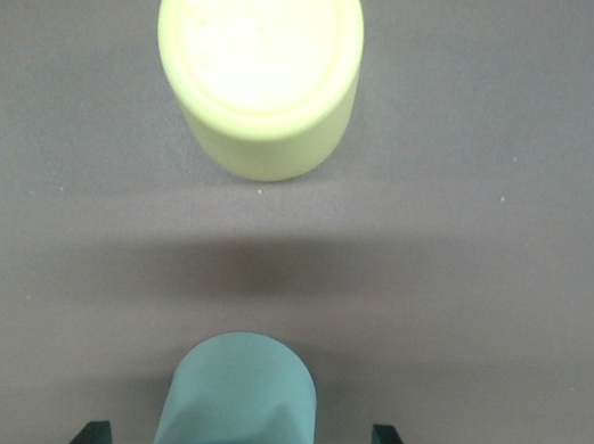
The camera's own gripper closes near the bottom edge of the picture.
- In the eye-in-hand camera, how far vertically is the yellow cup from the gripper's approach line?
- 12 cm up in the wrist view.
